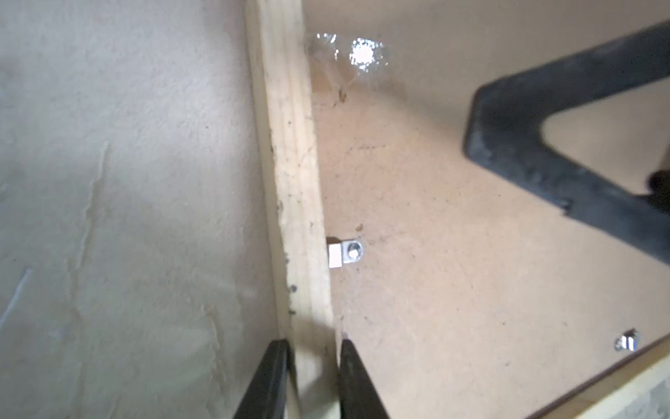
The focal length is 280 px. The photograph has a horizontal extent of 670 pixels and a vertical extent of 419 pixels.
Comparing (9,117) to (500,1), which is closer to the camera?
(9,117)

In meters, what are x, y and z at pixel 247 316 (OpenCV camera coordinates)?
(-0.032, 0.036, 0.100)

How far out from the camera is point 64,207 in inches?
2.98

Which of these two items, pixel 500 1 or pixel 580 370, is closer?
pixel 500 1

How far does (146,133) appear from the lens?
83mm

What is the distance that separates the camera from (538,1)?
0.475 ft

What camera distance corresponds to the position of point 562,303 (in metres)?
0.17

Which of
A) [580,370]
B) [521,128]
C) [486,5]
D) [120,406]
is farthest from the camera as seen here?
[580,370]

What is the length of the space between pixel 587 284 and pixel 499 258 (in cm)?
7.8

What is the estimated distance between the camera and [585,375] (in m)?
0.19

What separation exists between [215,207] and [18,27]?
0.234 feet

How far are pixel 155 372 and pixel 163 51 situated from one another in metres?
0.10

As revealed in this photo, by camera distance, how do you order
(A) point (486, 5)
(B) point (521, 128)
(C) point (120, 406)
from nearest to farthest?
(B) point (521, 128), (C) point (120, 406), (A) point (486, 5)

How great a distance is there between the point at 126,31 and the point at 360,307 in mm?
121

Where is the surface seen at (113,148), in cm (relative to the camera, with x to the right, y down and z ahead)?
(-6.9, -1.8, 7.9)

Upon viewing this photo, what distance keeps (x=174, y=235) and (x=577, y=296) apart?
0.712 feet

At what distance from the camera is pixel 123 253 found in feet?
0.27

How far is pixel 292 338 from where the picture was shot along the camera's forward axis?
0.09 meters

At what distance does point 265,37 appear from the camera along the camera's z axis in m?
0.08

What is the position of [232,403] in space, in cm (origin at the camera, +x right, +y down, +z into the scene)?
(-3.8, 6.5, 10.0)

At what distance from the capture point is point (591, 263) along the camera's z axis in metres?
0.18

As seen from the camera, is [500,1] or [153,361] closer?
[153,361]
